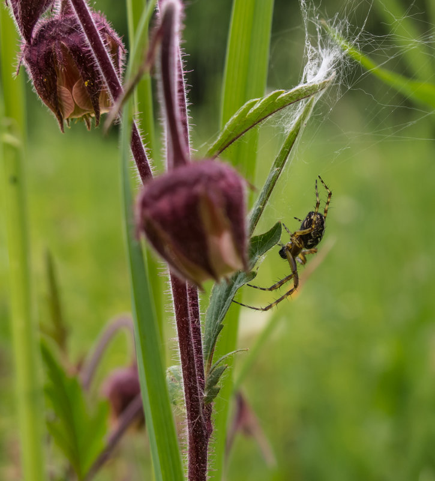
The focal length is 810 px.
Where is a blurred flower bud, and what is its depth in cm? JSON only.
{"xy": [197, 220], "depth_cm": 9.1}
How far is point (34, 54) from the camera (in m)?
0.111
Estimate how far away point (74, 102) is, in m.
0.114
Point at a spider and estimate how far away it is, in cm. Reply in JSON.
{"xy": [299, 247], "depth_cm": 14.1}
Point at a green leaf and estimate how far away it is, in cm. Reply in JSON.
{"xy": [231, 288], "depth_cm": 10.7}
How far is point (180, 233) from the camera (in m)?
0.091
